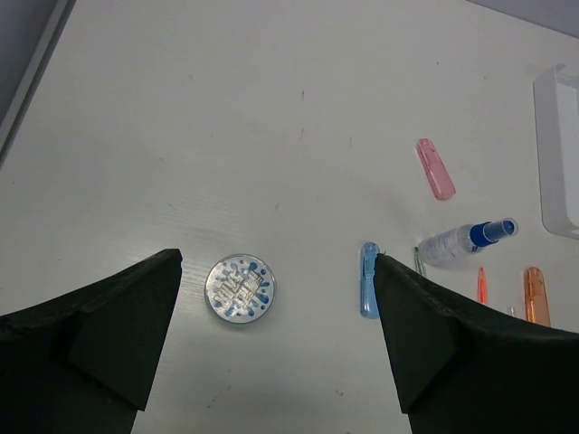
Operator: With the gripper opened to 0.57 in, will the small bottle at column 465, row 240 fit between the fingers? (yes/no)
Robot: No.
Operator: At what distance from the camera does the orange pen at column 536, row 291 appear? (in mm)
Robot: I'd say 441 mm.
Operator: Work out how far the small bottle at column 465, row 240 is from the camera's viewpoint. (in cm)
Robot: Roughly 35.4 cm from the viewpoint.
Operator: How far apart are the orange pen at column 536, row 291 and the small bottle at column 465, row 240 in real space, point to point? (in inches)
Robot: 6.8 in or so.
